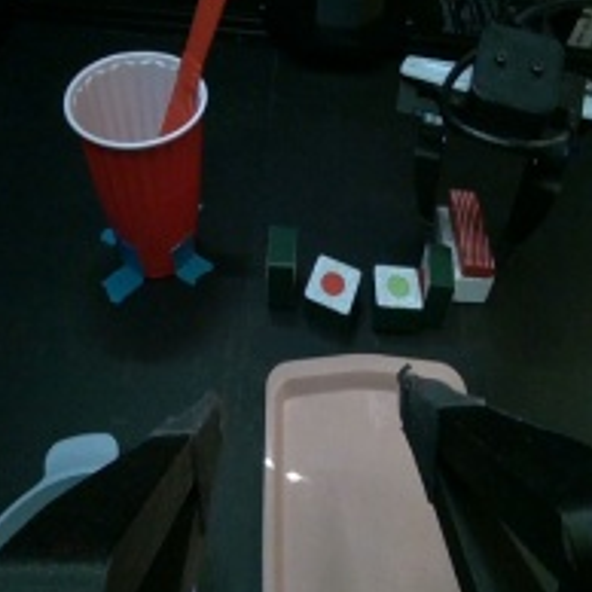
The estimated depth of the spot at pixel (22, 297) from the camera is 387 mm.
In this photo, of the spot at pixel (285, 160) and the spot at pixel (227, 517), the more distant one is the spot at pixel (285, 160).
Depth-wise, the spot at pixel (300, 215) exceeds the spot at pixel (395, 440) by 122 mm.
